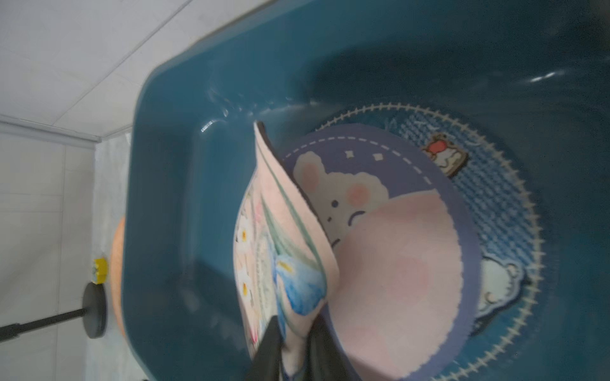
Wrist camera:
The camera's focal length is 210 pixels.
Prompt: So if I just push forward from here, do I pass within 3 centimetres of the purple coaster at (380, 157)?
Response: no

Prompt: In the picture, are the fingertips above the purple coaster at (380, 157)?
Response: no

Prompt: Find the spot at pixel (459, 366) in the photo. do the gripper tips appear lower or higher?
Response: higher

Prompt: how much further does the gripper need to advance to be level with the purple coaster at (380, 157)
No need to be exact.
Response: 8 centimetres

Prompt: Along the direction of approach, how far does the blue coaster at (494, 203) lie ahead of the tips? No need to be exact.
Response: 4 centimetres

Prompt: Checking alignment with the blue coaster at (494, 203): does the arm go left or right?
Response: right

